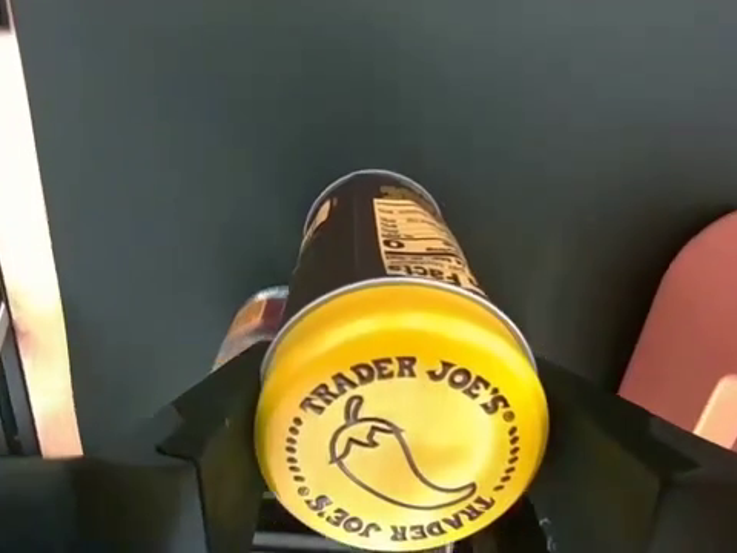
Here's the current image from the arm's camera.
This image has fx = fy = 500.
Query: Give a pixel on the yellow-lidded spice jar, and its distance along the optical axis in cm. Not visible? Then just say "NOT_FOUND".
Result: (389, 331), 7.3 centimetres
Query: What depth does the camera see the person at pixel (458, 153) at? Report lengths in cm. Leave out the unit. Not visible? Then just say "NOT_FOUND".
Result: NOT_FOUND
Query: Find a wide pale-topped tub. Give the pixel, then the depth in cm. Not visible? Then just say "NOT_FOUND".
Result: NOT_FOUND
